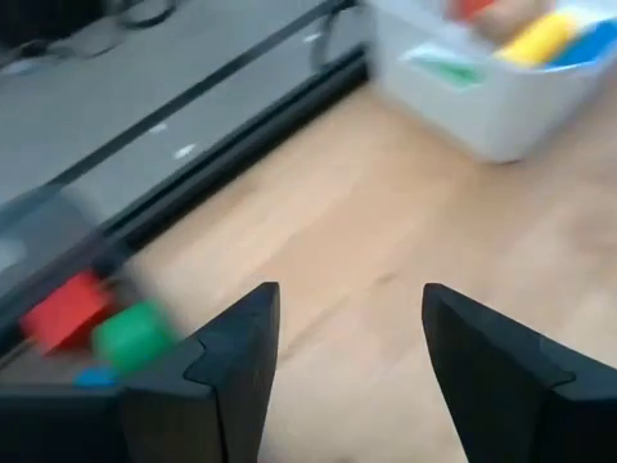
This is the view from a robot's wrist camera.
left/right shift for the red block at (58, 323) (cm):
left by 15
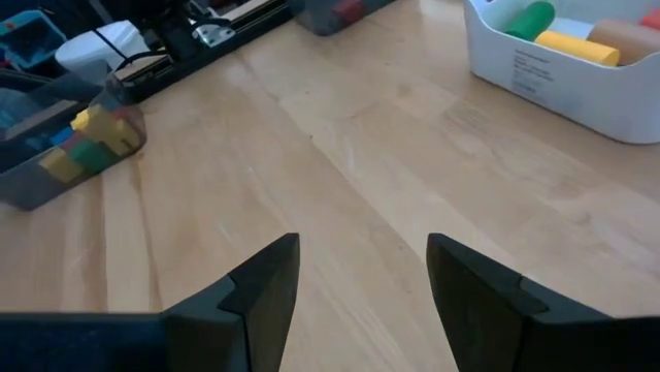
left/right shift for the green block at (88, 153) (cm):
left by 31
